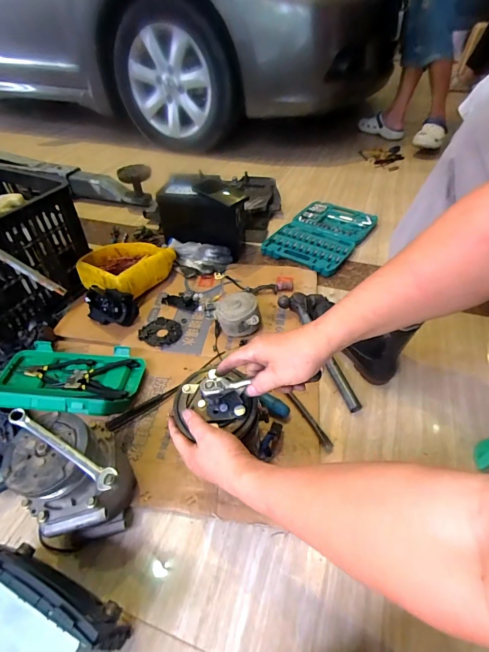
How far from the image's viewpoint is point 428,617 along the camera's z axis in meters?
0.205

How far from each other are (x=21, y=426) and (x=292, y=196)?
4.439ft

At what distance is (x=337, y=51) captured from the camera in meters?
1.576

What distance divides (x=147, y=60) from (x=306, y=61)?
68.5cm

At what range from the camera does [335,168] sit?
1.723m

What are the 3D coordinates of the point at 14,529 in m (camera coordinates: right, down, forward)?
(-0.365, 0.323, 0.554)

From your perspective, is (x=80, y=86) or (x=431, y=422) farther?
(x=80, y=86)

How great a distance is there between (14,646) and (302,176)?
1.717 m

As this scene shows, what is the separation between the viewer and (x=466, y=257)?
1.099ft

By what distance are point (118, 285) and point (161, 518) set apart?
527 mm

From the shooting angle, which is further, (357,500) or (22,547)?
(22,547)

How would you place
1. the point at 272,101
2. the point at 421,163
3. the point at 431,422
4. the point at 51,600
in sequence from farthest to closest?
1. the point at 421,163
2. the point at 272,101
3. the point at 431,422
4. the point at 51,600

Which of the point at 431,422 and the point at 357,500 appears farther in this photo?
the point at 431,422

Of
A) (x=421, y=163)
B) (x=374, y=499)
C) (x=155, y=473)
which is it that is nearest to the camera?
(x=374, y=499)

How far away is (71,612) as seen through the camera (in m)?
0.391

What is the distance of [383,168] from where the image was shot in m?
1.731

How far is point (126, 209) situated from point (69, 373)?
0.843 meters

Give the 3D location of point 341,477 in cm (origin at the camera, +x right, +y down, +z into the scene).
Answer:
(7.8, 12.3, 28.4)

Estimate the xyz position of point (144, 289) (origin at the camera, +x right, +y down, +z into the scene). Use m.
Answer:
(-0.263, -0.097, 0.917)

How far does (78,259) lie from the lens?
926 millimetres

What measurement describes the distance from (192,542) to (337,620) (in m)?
0.227

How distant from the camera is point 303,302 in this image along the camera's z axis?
879mm

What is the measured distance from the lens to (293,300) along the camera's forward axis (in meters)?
0.876
